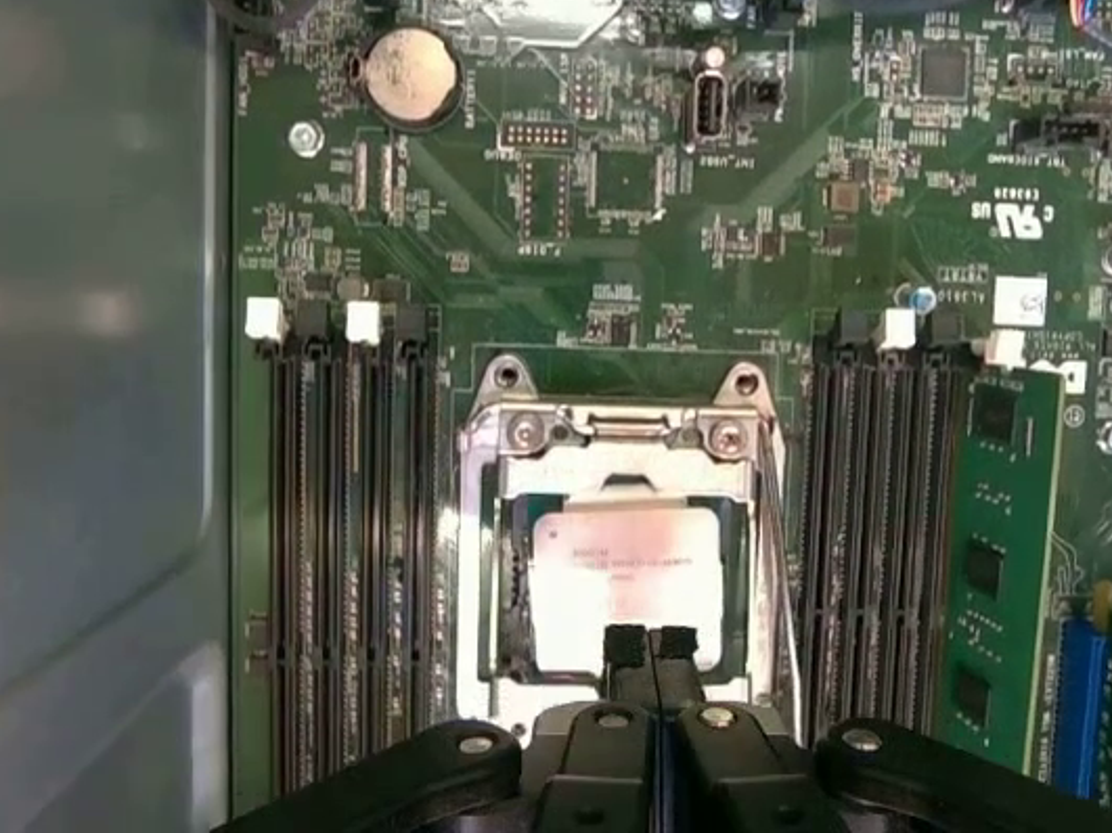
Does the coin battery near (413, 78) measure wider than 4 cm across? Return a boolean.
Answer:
False
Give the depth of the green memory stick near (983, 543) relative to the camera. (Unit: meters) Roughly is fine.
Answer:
That's 0.18 m.
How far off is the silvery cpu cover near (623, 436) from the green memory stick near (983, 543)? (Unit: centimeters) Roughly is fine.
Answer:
Around 8 cm, point to point.
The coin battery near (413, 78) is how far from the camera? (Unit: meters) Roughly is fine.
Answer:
It's about 0.18 m away.
